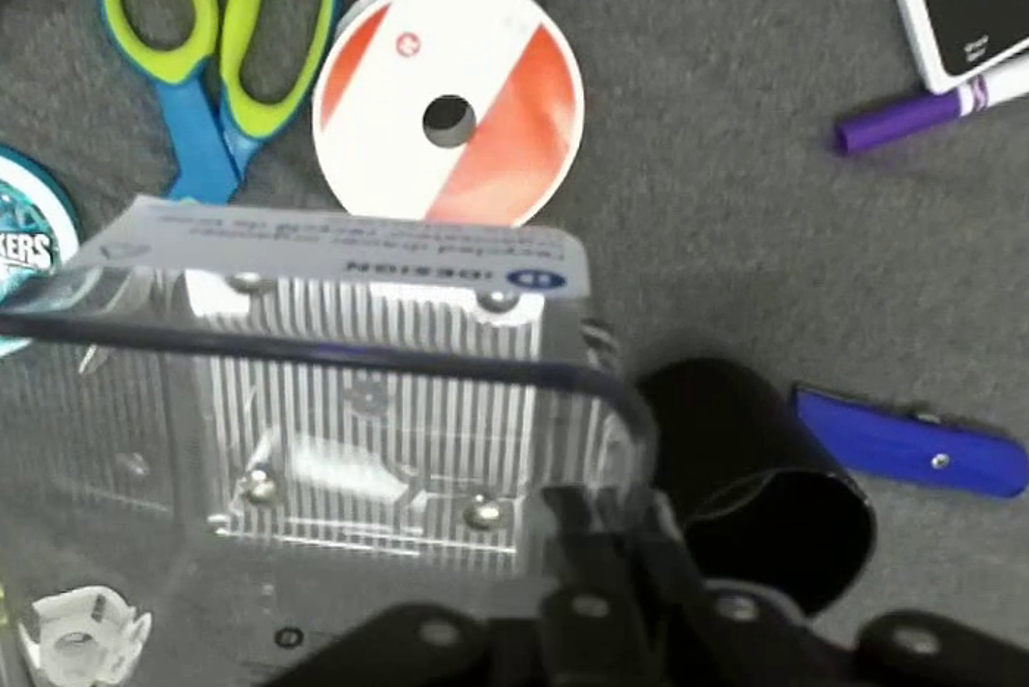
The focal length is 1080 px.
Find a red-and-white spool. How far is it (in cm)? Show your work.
Location: (443, 34)
Opposite edges: (316, 84), (583, 103)
Span in the image = √((583 - 316)² + (103 - 84)²) = 268 px
Physical span ≈ 9.9 cm
Depth = focal length · physical span / span in the image = 1080 · 9.9 / 268 = 39.9 cm
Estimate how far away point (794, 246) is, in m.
0.460
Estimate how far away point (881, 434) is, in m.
0.501
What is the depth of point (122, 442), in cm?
17.6
